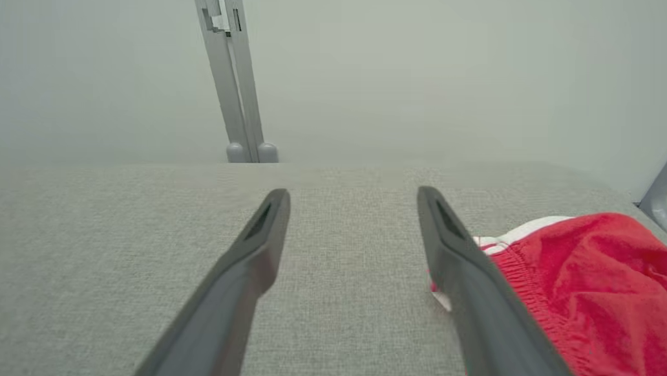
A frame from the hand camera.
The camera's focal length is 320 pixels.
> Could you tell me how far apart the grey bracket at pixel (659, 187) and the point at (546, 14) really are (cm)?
55.2 cm
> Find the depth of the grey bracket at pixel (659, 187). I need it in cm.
72.5 cm
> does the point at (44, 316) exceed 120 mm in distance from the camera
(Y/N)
Y
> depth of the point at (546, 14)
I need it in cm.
52.1 cm
